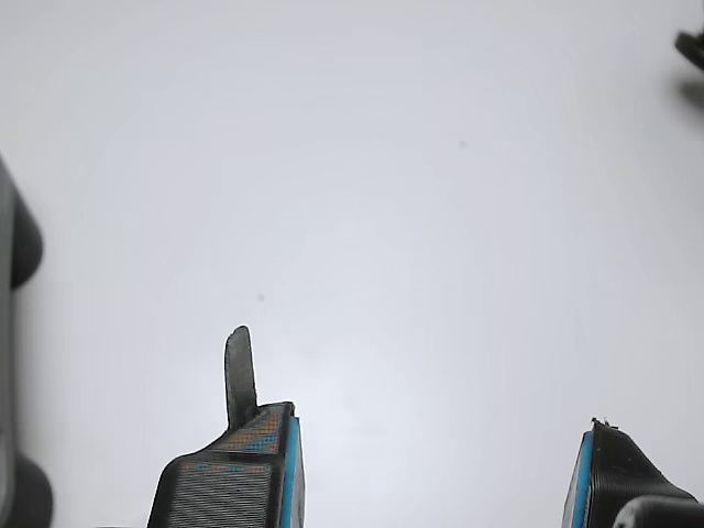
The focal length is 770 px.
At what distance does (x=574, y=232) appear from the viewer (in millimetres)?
341

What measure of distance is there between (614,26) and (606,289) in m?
0.184

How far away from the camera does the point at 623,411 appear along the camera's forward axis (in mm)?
301

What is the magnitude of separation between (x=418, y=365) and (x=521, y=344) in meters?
0.045

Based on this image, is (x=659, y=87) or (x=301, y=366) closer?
(x=301, y=366)

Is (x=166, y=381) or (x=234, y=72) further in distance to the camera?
(x=234, y=72)

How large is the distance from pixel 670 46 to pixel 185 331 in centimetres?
32.6

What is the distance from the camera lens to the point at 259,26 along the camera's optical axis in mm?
395

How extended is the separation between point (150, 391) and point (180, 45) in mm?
196

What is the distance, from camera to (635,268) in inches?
13.15

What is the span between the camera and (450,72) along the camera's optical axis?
0.383m

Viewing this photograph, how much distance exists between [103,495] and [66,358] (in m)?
0.064

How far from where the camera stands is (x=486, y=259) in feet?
1.091

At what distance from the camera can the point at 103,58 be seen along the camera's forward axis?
38.2 cm

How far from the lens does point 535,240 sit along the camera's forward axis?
338 millimetres

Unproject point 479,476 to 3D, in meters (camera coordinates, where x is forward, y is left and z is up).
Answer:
(0.287, -0.045, -0.077)

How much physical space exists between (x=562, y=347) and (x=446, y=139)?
11.7 cm

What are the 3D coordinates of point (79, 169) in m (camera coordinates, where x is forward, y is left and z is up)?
(0.347, 0.141, 0.055)

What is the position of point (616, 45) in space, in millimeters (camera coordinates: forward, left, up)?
(404, -149, 139)

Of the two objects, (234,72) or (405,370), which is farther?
(234,72)

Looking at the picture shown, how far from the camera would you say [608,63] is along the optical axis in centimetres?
39.5
